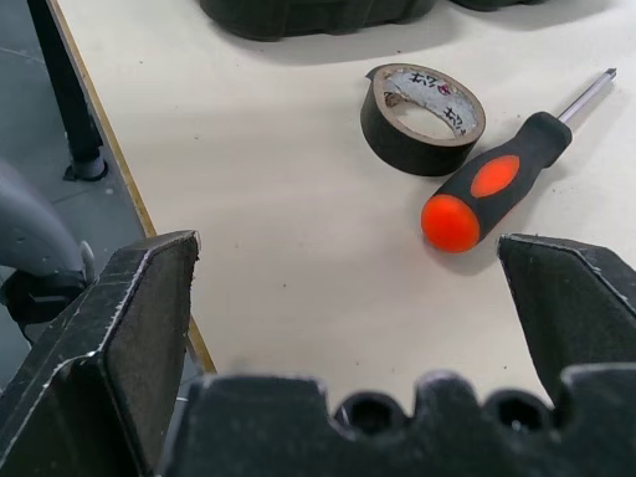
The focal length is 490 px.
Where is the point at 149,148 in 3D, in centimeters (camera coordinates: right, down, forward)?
(-6.1, -3.3, 17.7)

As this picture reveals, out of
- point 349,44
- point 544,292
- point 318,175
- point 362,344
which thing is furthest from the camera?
point 349,44

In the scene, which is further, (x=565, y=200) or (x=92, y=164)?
(x=92, y=164)

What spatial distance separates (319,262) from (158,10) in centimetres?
15.0

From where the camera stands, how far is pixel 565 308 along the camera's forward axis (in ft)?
0.258

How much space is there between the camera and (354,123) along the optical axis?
0.683 ft

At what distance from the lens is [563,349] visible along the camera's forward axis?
8.1cm

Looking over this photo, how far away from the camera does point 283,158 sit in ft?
0.618

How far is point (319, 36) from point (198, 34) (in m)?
0.059

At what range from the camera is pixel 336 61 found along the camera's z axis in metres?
0.230

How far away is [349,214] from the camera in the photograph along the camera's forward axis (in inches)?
7.04

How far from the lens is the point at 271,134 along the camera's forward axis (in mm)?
194

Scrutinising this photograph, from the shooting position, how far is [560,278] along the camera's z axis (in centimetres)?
8.0

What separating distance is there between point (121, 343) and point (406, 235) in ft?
0.430

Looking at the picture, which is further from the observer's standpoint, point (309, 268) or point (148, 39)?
point (148, 39)

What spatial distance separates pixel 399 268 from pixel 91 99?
0.133 m

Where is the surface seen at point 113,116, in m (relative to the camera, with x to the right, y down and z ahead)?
(-0.077, -0.046, 0.183)

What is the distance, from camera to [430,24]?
267 mm

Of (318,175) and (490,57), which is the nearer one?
(318,175)

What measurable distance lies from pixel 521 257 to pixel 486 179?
9.9cm

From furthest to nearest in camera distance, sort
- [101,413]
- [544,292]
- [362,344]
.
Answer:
[362,344], [544,292], [101,413]

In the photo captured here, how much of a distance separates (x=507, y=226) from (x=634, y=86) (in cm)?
15.7

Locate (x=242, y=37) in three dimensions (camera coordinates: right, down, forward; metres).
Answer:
(-0.035, -0.094, 0.227)
